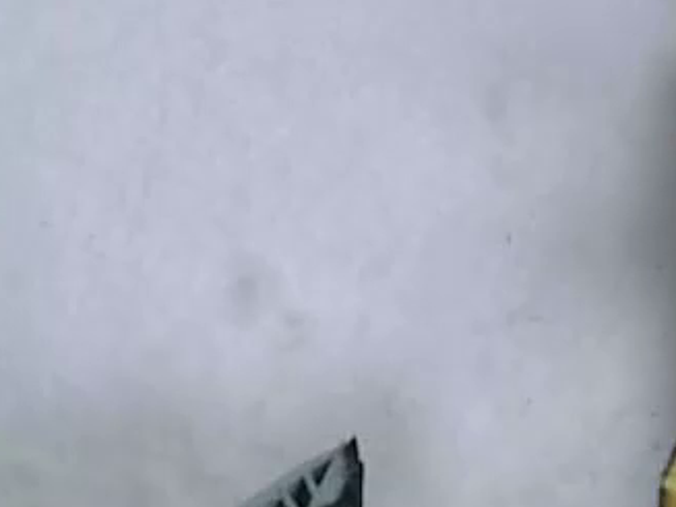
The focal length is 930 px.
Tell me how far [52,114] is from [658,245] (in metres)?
0.146

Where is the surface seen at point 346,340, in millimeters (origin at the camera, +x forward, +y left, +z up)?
(200, -2, -19)

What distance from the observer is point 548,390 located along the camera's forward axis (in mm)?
188

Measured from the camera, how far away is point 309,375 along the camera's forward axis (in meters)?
0.197

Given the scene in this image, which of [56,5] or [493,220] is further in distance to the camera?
[56,5]

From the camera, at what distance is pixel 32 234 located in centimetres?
22.2

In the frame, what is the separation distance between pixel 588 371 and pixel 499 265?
0.031m

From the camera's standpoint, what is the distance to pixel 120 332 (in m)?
0.208

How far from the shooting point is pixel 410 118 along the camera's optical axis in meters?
0.223

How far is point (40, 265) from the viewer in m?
0.218

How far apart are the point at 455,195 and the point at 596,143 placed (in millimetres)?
35

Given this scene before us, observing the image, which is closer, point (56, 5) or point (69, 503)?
point (69, 503)

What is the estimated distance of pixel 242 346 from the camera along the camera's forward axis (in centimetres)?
20.2

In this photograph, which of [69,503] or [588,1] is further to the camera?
[588,1]

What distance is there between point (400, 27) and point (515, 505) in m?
0.121

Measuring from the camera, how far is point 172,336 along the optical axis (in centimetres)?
20.6

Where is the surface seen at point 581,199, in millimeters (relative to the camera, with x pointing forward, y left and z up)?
(207, -55, 12)

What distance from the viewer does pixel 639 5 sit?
0.229 meters

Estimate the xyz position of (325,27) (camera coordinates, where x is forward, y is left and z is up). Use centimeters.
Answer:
(23.8, 0.3, 5.5)

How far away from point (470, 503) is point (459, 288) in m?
0.047

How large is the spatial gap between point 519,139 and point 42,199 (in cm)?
11.1
